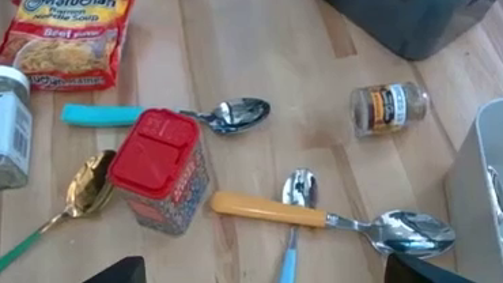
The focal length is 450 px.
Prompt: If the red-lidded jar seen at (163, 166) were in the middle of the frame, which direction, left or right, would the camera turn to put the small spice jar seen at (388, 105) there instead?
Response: right

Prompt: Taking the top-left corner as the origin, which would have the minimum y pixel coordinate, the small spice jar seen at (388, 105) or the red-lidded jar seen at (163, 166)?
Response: the small spice jar

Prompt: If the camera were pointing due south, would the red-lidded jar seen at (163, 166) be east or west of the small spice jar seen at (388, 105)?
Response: east

